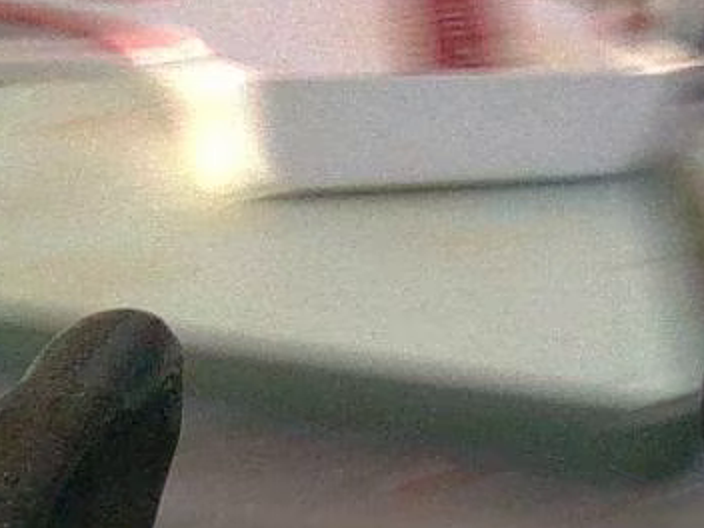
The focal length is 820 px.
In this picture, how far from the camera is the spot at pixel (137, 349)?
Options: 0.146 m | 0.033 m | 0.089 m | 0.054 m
0.089 m
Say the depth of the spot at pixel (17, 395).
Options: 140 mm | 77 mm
77 mm
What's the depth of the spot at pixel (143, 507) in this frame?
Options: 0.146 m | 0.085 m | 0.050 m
0.085 m
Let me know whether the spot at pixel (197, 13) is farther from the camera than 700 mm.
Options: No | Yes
No
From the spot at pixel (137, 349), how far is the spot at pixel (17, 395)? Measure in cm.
1.5 cm.
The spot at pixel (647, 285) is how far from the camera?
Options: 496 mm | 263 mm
263 mm
